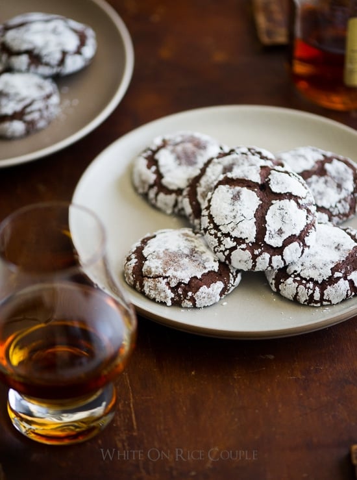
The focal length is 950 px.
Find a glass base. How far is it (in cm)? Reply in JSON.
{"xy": [61, 416], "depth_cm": 42.9}
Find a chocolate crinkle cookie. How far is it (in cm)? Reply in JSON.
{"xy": [178, 269], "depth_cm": 46.7}
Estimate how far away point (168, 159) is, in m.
0.537
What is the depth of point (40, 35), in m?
0.613
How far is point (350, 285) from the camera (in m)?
0.463
